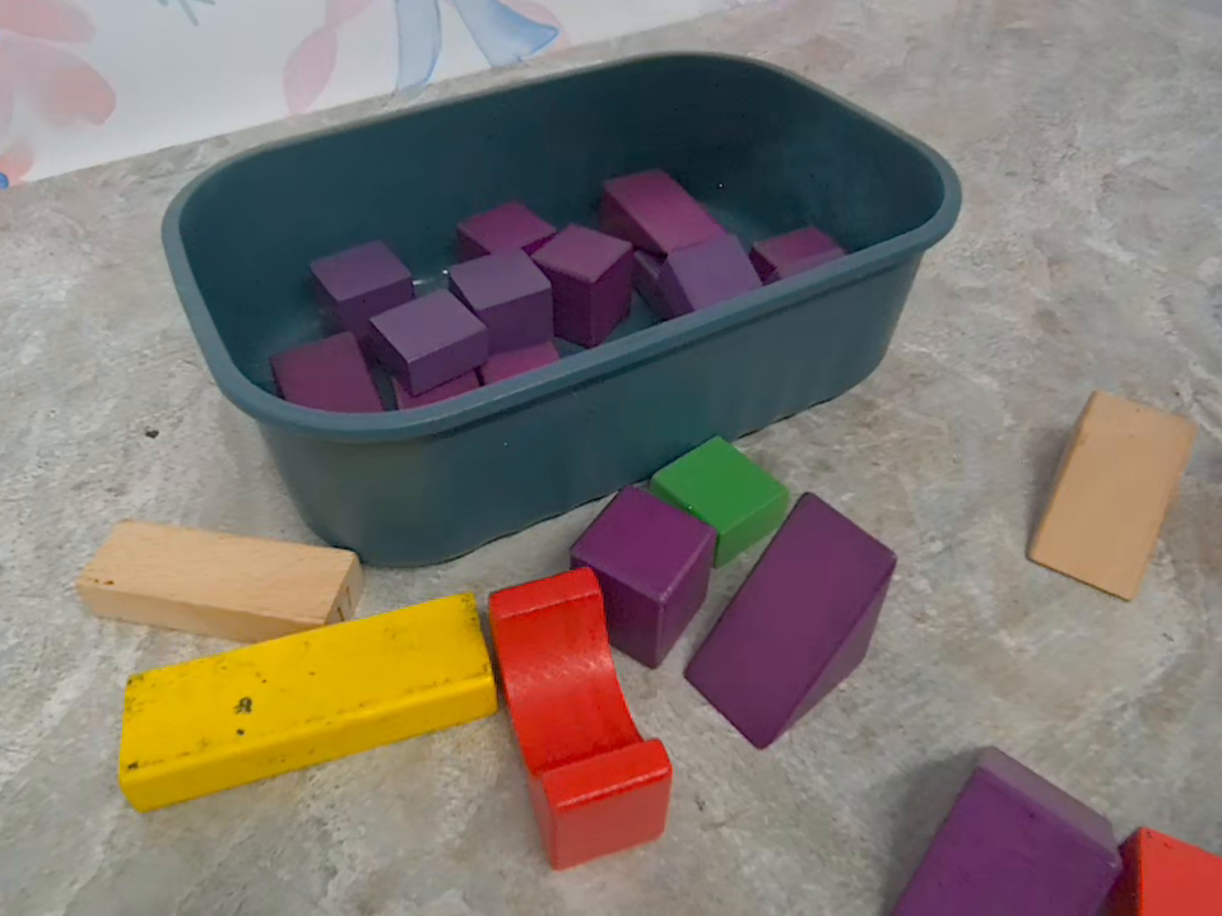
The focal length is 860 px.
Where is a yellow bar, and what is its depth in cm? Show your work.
Position in the image: (301, 700)
Endpoints: (121, 748), (487, 653)
Span in the image = sqrt((487 - 121)^2 + (748 - 653)^2) = 378 px
Real span ≈ 8.9 cm
Distance = focal length * real span / span in the image = 860 * 8.9 / 378 = 20.2 cm
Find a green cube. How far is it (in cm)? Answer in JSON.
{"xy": [718, 487], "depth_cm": 25.7}
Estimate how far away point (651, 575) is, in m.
0.218
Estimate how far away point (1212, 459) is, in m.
0.282
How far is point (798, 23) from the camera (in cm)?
56.4
